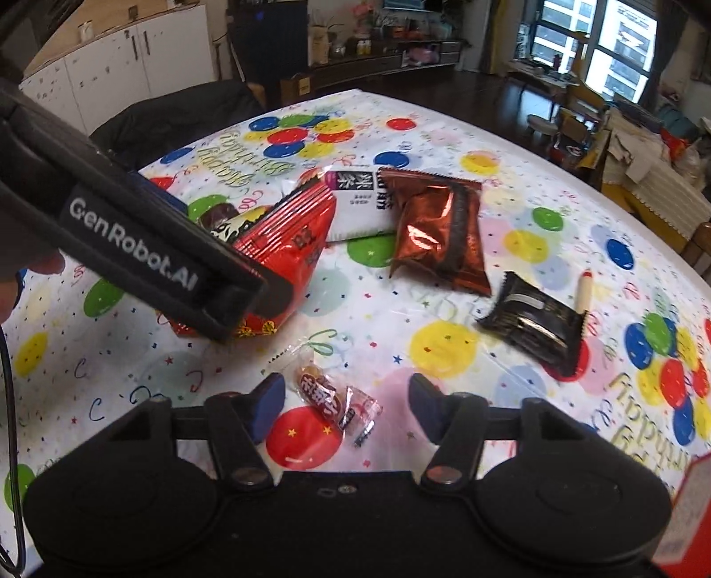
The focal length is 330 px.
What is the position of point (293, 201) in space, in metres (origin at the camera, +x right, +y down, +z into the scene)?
(-0.029, -0.053, 0.166)

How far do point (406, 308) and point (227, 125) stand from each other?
503mm

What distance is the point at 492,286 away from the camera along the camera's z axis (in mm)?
235

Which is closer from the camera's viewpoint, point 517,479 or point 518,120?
point 517,479

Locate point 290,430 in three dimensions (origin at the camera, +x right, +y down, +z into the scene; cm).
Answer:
(-3.2, 7.0, 17.1)

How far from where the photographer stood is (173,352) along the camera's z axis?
19.6 cm

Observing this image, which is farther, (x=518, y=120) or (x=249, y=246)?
(x=518, y=120)

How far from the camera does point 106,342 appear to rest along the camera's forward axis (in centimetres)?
19.6

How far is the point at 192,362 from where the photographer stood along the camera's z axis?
192 millimetres

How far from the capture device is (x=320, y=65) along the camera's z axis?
199.0cm

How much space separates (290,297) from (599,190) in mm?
1901

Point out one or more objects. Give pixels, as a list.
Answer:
- small clear-wrapped red candy (331, 398)

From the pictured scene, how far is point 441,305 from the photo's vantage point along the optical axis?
0.223 m

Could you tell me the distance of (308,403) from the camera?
0.181m

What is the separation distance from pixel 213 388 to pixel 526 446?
0.172 m

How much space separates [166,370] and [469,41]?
479.2 cm

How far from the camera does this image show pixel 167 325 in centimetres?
20.7

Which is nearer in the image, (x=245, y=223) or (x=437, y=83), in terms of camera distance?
(x=245, y=223)
